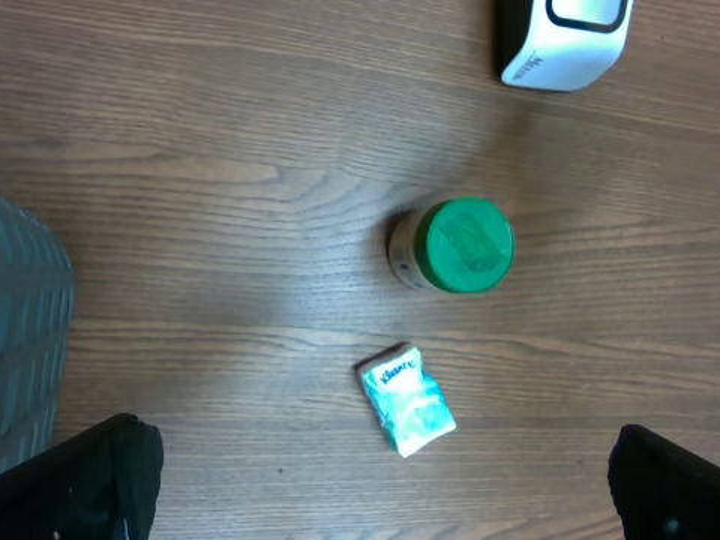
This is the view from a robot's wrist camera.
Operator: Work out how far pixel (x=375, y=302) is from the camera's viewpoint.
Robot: Maybe 39.6 centimeters.
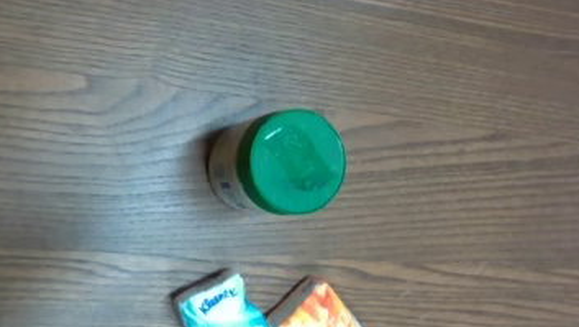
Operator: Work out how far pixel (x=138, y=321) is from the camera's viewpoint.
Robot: Maybe 36.6 centimeters.
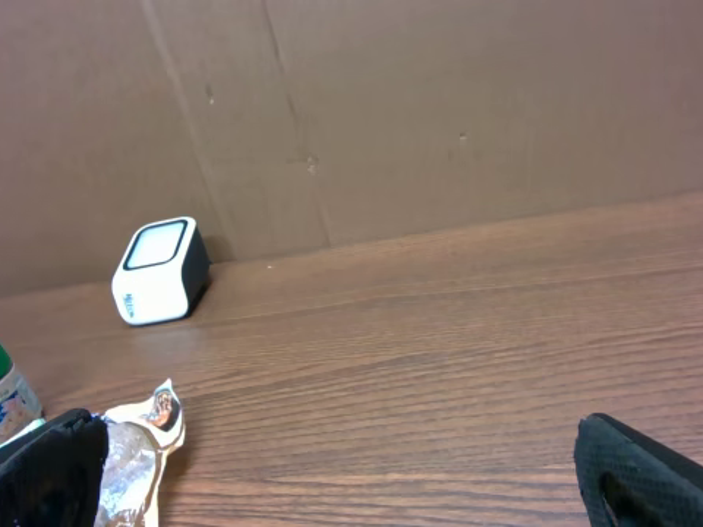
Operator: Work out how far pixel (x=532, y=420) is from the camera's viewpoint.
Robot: Maybe 31.3 centimeters.
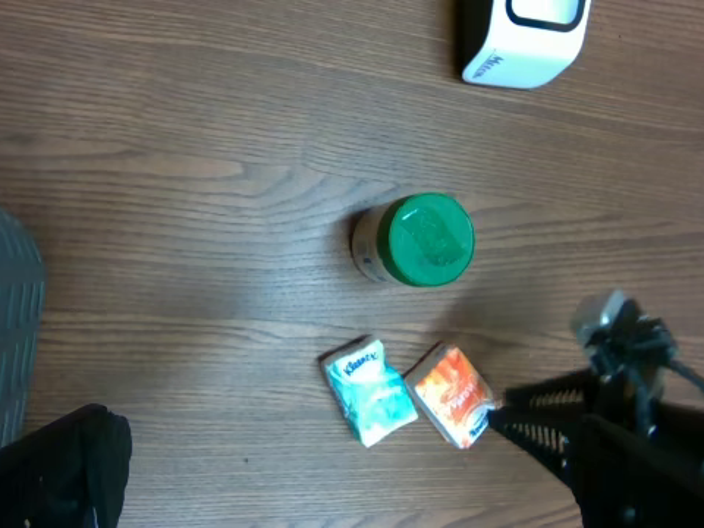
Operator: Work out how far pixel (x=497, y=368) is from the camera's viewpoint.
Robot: Maybe 44.0 centimeters.
